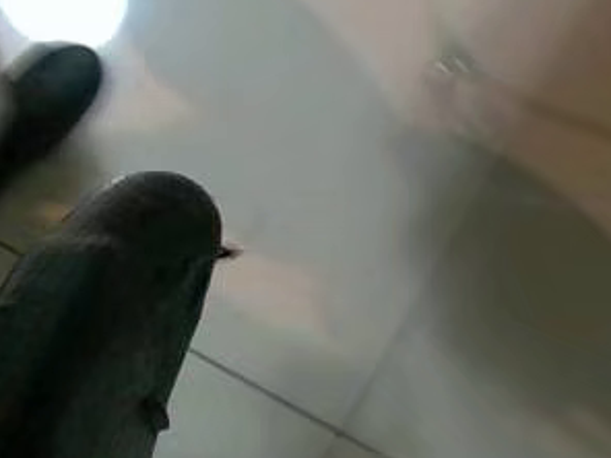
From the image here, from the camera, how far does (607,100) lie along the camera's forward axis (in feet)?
2.70

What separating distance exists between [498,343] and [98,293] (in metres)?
0.80

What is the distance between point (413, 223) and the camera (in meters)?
0.81

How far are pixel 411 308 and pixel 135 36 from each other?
363 mm

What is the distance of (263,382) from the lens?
2.565ft

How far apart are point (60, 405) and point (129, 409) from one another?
0.67 inches

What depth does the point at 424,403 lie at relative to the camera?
32.58 inches

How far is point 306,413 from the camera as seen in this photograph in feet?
2.61

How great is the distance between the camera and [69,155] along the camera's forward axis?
0.72 metres

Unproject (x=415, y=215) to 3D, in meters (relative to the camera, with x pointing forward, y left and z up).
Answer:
(0.811, -0.109, 0.014)

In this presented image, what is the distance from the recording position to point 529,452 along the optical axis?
849 millimetres

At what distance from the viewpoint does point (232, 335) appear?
768 millimetres

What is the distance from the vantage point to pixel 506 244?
82.9cm

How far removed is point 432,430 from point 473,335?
10.0 centimetres

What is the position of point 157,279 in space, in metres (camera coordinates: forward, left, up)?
(0.085, 0.014, -0.005)

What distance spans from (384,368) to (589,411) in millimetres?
221

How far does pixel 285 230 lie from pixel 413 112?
6.53 inches

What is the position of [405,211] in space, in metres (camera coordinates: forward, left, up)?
(0.808, -0.098, 0.018)
